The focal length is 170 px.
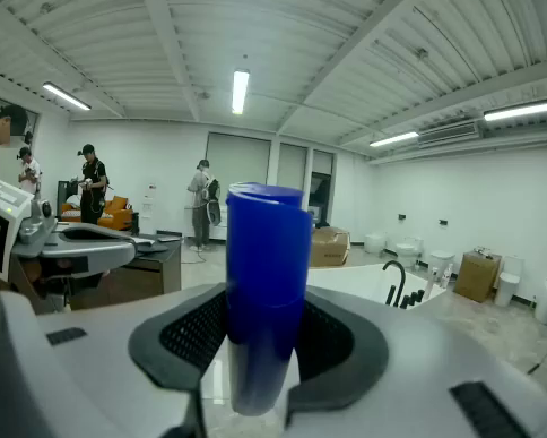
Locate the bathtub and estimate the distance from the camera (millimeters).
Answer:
(363, 280), 1622 millimeters

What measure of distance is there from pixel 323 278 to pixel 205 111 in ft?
12.486

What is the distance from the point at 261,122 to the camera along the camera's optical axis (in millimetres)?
3569

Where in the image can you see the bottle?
(267, 259)

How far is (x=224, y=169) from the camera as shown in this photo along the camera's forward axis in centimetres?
385.9

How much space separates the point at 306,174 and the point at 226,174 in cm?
205.6

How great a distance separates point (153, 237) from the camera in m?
1.157

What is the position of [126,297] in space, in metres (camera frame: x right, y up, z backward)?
(-0.868, -0.489, -0.774)

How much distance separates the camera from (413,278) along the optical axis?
1.377 metres

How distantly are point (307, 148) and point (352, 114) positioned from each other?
1.594 meters

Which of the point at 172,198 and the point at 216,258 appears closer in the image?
the point at 216,258

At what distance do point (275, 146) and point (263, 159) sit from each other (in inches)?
16.64

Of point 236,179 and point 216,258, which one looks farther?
point 236,179

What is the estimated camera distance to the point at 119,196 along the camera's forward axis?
3203mm

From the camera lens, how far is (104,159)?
9.705 feet

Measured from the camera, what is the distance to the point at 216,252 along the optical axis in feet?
10.092

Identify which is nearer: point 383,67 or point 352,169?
point 383,67

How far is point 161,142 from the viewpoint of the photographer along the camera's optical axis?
10.801ft

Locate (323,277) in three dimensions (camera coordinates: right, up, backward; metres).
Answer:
(0.460, -0.539, -1.508)
